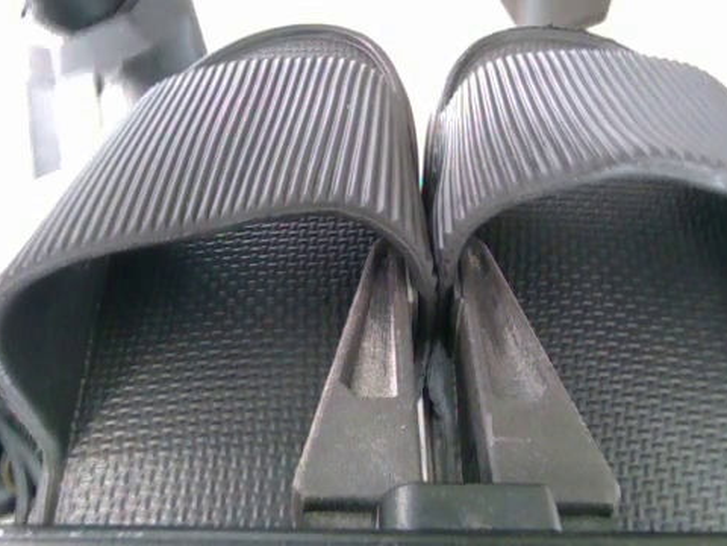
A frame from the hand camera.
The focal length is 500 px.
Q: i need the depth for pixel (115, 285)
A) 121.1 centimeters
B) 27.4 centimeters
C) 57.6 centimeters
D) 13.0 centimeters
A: D
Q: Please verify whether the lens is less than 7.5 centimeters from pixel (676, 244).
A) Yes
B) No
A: B
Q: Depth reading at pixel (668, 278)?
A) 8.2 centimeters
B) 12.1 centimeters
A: B
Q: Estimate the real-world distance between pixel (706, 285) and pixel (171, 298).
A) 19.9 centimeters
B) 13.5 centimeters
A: B
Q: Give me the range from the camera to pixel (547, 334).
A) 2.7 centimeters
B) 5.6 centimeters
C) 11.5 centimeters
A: C
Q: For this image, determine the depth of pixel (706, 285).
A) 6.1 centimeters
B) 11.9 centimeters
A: B
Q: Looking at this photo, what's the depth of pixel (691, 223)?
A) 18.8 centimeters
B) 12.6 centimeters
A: B
